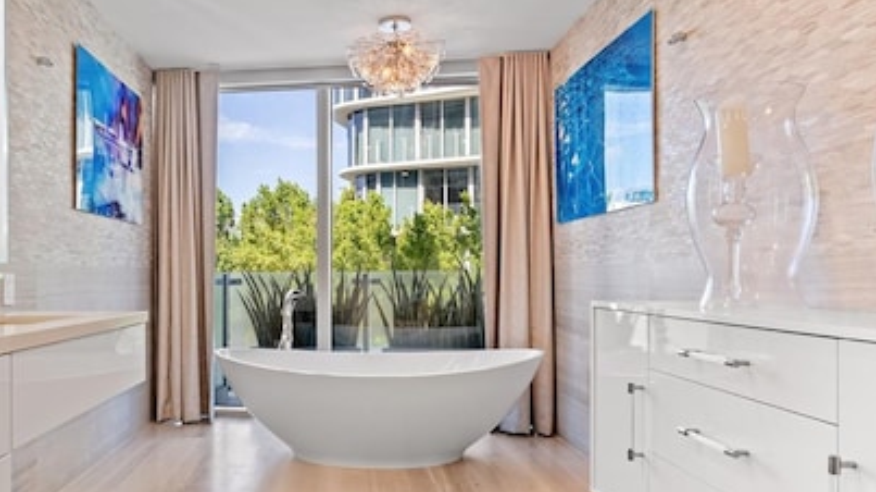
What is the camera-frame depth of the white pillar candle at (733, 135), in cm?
183.1
